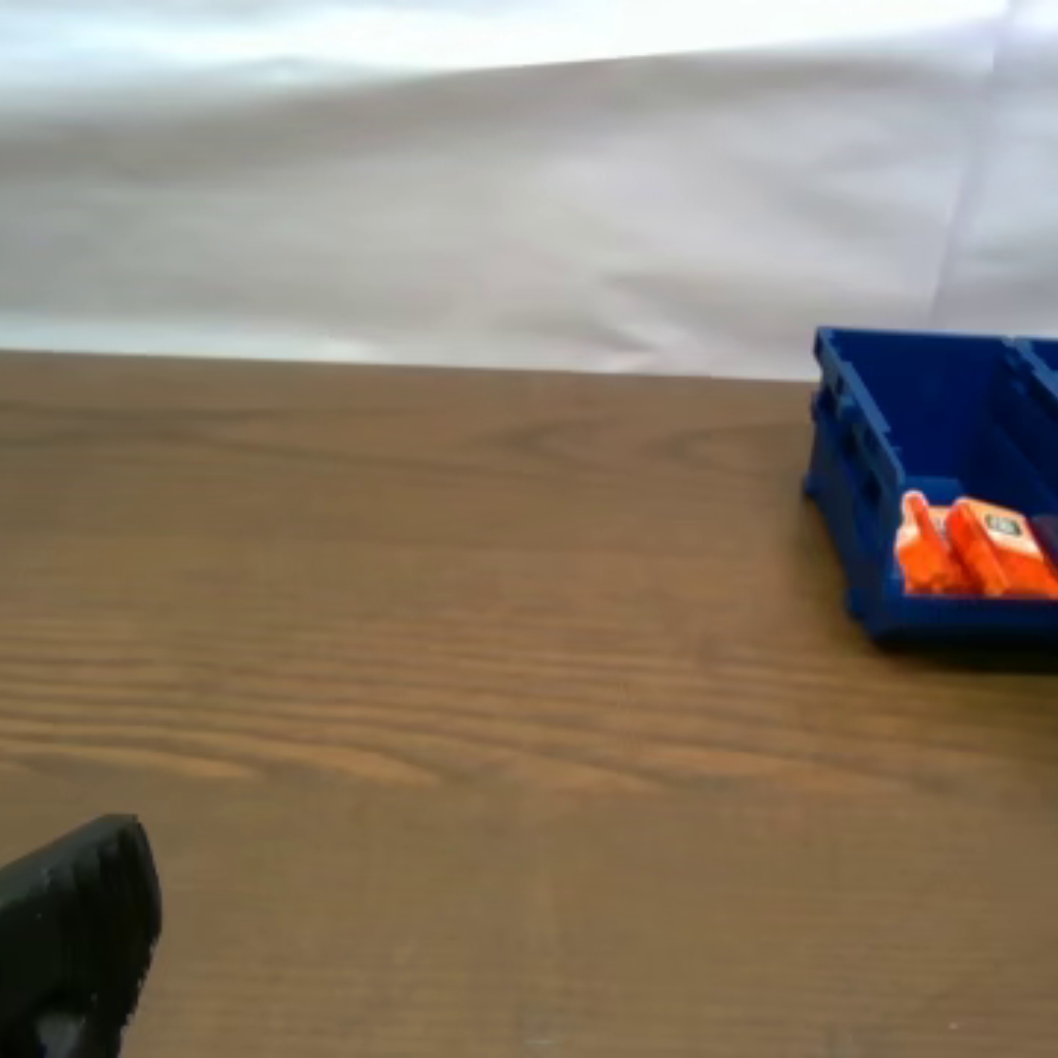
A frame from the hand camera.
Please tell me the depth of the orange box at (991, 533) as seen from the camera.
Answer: About 39.0 centimeters
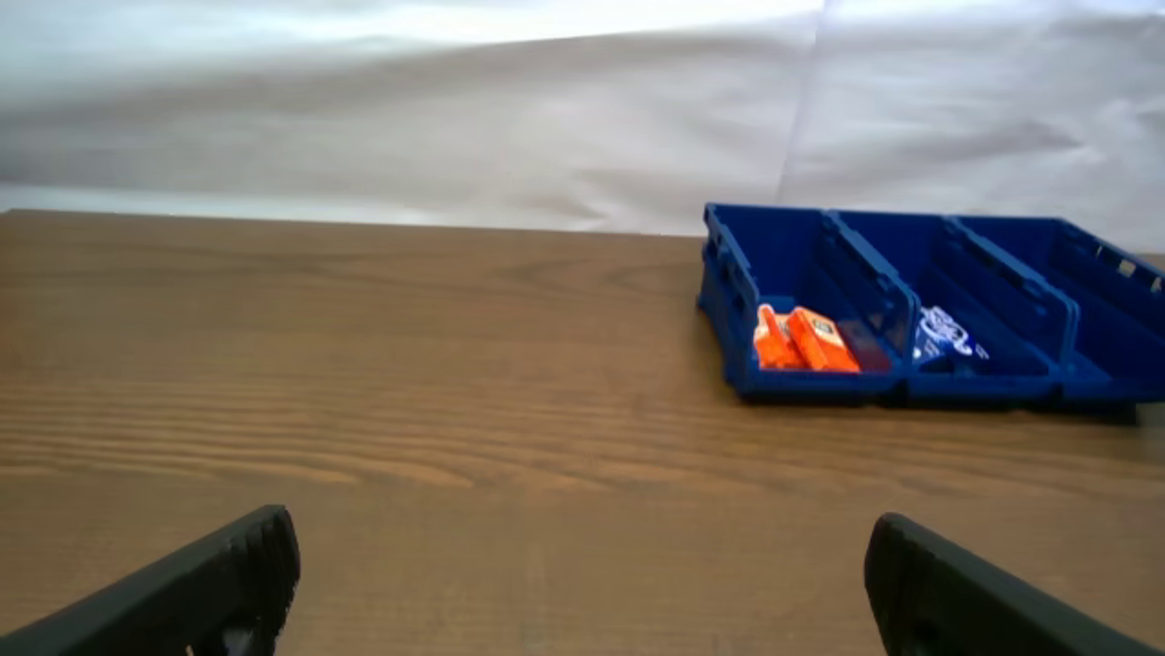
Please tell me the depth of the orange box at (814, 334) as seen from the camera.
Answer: About 38.8 centimeters
